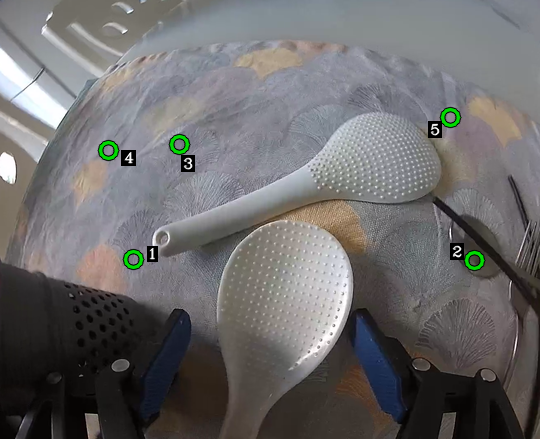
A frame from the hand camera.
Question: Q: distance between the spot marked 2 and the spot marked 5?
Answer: Roughly 4.0 in.

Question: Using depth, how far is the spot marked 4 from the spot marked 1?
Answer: Roughly 4.4 in.

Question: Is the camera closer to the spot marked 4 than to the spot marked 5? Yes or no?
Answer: No.

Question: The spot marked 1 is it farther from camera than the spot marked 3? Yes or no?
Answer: No.

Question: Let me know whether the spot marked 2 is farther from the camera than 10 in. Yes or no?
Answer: No.

